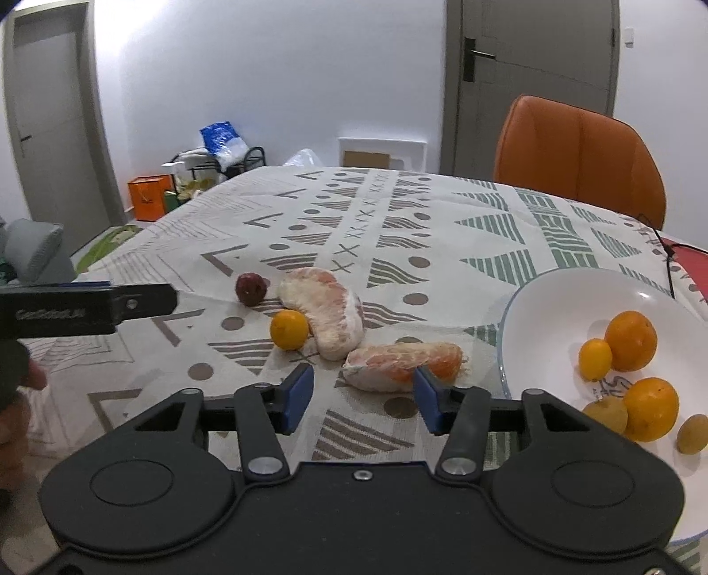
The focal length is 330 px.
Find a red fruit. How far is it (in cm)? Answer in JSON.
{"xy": [252, 288], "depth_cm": 23.3}
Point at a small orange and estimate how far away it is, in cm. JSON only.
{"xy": [288, 326], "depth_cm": 19.6}
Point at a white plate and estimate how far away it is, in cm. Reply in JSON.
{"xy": [564, 308], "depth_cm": 19.7}
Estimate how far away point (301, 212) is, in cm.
36.7
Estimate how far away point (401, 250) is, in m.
0.289
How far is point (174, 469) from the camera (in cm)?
4.9
